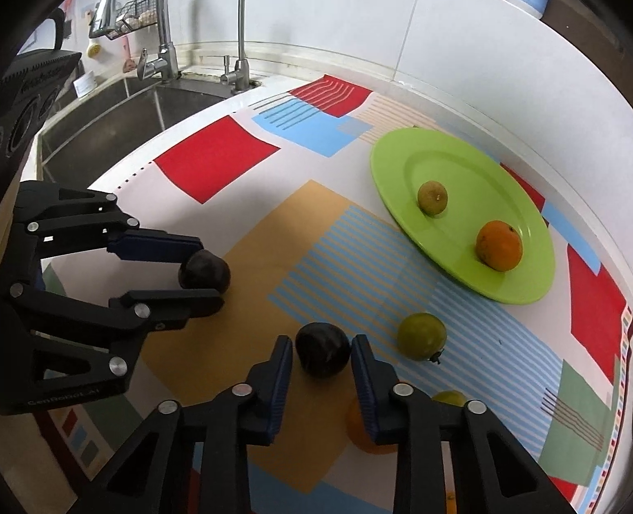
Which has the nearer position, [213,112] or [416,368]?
[416,368]

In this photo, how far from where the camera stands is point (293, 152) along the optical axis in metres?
0.223

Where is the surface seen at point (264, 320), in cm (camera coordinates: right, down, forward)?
(-3.0, 3.6, 13.7)

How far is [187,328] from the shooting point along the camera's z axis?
5.06 inches

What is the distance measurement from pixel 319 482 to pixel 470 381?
0.364 feet

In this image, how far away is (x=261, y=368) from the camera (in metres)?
0.090

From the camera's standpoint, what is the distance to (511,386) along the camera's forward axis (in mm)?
123

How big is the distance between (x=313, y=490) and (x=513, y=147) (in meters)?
0.414

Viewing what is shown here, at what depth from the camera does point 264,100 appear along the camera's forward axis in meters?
0.258

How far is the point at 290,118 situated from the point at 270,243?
178 mm

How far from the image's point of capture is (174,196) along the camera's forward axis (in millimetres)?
181

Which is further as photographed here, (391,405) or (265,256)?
(265,256)

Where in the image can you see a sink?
[113,112]

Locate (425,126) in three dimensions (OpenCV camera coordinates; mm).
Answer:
(143, -176, 279)

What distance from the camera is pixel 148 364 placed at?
11.3 centimetres

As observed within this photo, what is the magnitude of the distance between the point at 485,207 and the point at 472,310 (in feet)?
0.403

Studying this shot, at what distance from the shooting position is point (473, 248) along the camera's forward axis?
17.7 centimetres

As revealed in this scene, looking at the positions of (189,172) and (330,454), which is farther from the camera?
(189,172)
